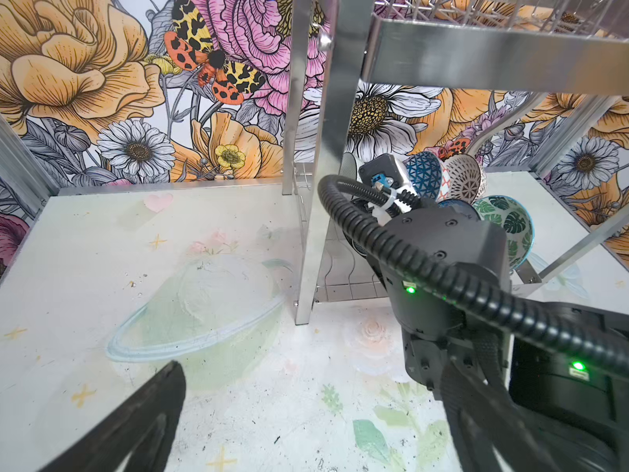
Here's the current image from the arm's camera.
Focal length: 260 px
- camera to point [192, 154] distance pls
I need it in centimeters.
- 53.7 cm
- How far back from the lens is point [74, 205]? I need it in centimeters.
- 48.9 cm
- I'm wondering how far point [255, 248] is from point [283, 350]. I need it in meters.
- 0.174 m
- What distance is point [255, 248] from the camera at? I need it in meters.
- 0.476 m
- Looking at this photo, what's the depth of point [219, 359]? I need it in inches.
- 14.3 in
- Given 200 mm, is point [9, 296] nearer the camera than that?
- No
